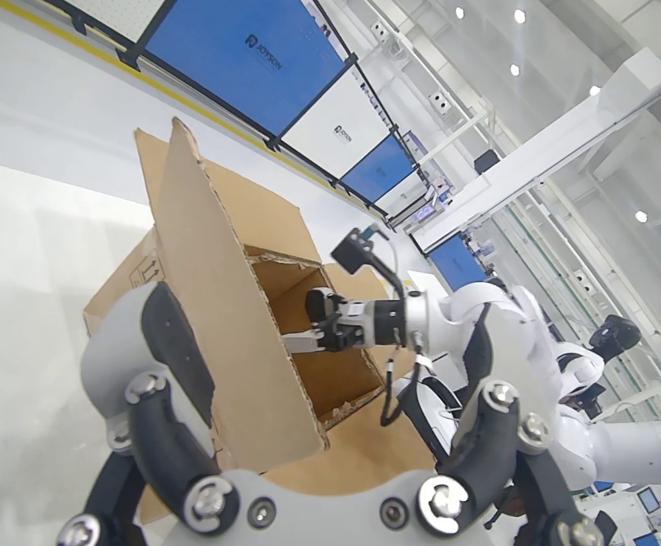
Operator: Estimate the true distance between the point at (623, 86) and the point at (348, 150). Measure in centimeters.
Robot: 502.8 centimeters
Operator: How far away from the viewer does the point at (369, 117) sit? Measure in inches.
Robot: 140.8 inches
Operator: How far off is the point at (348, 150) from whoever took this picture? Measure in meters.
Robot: 3.927 meters
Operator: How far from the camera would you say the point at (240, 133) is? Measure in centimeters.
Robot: 287.5 centimeters
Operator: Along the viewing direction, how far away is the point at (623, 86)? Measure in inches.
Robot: 196.0 inches
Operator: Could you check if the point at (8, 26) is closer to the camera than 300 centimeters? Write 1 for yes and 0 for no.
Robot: 1
